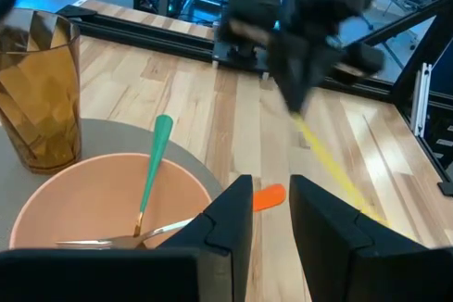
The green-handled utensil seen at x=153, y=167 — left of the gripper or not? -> Yep.
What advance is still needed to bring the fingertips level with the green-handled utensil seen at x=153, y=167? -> 165 millimeters in the pointing direction.
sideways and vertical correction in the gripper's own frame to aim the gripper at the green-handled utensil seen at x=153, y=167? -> Move 100 millimeters left and 69 millimeters down.
